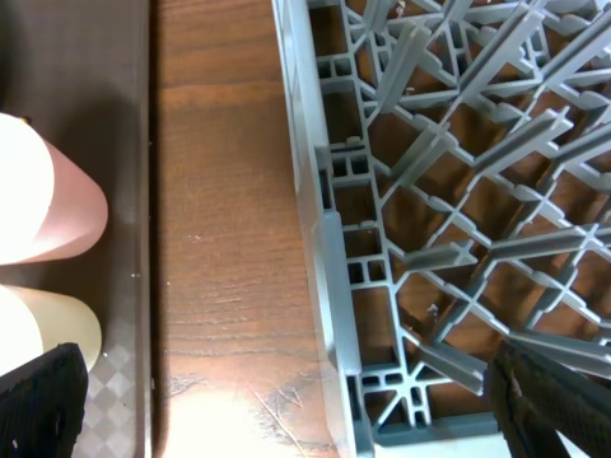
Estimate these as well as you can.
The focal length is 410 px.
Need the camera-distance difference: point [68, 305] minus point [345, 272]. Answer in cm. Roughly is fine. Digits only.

6

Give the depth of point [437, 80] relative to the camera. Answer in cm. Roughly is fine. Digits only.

28

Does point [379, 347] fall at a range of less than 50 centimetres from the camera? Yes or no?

Yes

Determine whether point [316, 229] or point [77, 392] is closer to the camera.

point [77, 392]

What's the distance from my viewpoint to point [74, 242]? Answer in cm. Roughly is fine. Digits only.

23

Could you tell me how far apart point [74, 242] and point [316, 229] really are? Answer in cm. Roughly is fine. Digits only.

15

